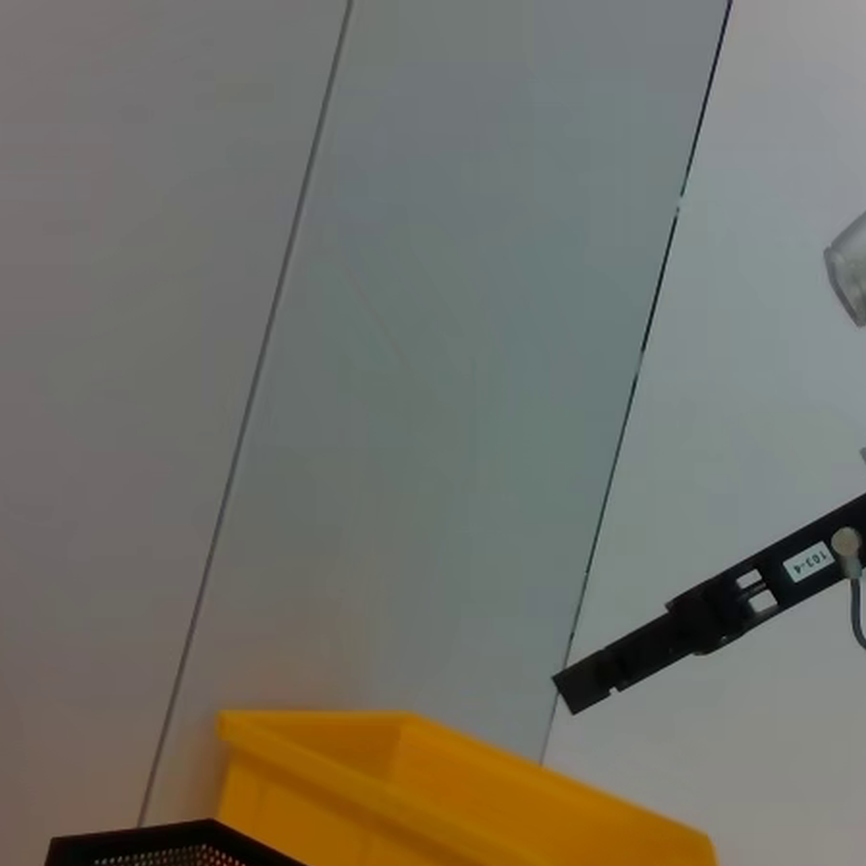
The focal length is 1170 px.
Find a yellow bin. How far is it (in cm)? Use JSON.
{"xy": [454, 834], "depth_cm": 45.1}
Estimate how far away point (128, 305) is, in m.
0.450
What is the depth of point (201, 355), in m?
0.487
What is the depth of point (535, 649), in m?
0.801
